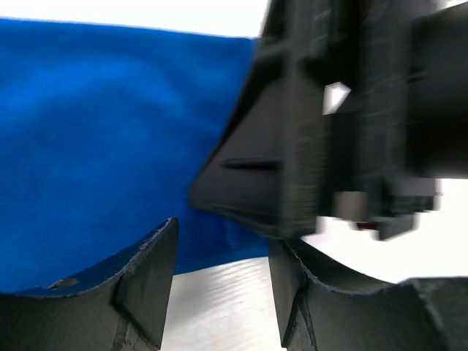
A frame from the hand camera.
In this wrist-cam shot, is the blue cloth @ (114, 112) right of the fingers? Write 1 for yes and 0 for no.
0
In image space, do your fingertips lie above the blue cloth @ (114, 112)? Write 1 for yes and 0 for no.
0.
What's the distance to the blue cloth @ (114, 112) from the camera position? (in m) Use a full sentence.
From where the picture was taken, the blue cloth @ (114, 112) is about 0.159 meters away.
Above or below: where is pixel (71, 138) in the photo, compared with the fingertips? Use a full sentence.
Pixel (71, 138) appears above the fingertips in the photo.
